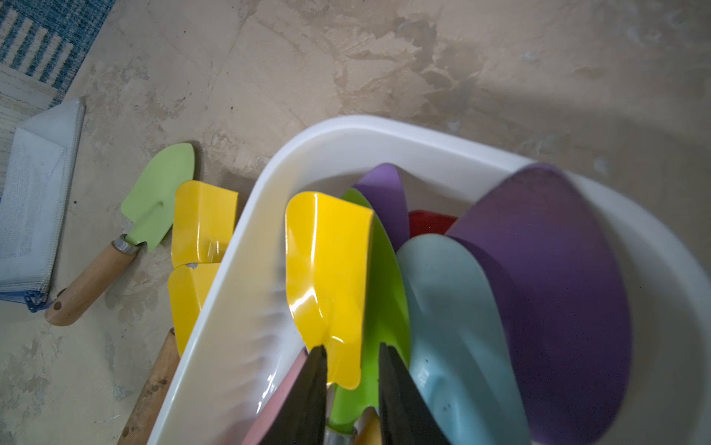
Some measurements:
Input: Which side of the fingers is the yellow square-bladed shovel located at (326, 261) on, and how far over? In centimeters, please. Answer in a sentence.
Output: The left/right gap between the gripper fingers and the yellow square-bladed shovel located at (326, 261) measures 1.1 centimeters left.
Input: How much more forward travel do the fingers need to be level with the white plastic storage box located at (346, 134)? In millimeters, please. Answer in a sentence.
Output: The forward distance from the fingertips along the gripper's pointing direction to the white plastic storage box located at (346, 134) is 53 millimeters.
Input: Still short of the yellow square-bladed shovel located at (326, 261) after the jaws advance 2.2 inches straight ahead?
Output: no
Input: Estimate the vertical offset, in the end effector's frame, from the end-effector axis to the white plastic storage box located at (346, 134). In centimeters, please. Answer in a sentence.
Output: The up/down move of the end effector in its own frame that lines it up with the white plastic storage box located at (346, 134) is 7.0 centimeters up.
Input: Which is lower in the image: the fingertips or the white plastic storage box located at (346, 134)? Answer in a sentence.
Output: The fingertips are lower in the image.
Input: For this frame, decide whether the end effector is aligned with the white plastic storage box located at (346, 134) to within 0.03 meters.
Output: no
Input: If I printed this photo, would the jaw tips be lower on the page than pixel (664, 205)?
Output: Yes.
